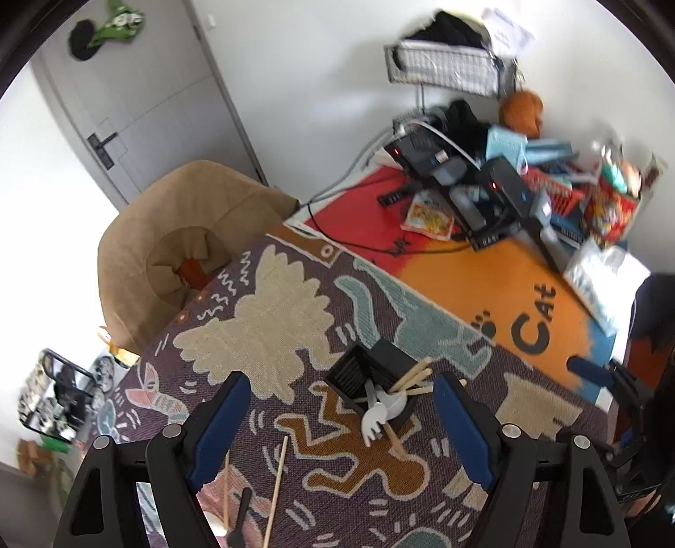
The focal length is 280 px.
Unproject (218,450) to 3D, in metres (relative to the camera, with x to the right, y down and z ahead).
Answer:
(-0.042, 0.060, 0.074)

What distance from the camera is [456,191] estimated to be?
409 millimetres

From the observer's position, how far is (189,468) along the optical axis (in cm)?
5.6

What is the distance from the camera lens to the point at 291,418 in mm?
316

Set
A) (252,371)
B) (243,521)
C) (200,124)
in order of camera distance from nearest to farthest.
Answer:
(243,521) < (252,371) < (200,124)

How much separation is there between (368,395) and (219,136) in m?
1.68

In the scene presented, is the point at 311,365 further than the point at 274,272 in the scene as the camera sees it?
No

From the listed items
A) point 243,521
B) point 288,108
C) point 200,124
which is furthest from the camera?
point 200,124

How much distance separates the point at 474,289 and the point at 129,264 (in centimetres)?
70.6

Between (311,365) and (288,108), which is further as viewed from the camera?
(288,108)

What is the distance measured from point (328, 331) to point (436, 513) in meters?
0.28

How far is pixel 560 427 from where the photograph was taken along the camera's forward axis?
22.1 cm

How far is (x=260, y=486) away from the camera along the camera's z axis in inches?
10.39

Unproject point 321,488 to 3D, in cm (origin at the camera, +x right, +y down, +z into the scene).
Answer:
(-2.0, 25.3, 25.4)

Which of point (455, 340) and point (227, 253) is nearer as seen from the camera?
point (455, 340)

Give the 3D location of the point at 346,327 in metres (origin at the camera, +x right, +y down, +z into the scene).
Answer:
(0.013, 0.074, 0.380)

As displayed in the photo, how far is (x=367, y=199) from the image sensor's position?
551mm

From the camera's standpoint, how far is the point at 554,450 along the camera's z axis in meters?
0.06

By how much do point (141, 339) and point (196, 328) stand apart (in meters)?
0.25

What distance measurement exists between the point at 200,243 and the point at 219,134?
3.901ft

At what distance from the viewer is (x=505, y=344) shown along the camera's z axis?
321 mm

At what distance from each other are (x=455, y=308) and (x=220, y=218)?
19.71 inches

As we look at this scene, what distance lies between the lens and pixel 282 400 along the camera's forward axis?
0.33 metres
